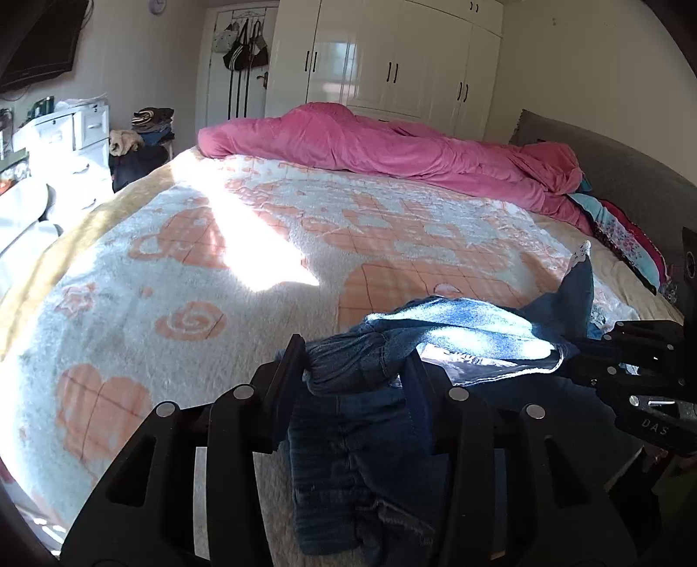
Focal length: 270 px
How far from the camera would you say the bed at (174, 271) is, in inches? 10.6 in
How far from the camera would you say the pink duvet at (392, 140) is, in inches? 30.7 in
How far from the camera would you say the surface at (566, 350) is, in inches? 4.9 in
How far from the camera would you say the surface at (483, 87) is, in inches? 83.3 in
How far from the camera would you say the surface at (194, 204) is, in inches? 16.7 in
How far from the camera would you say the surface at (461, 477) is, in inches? 1.7 in
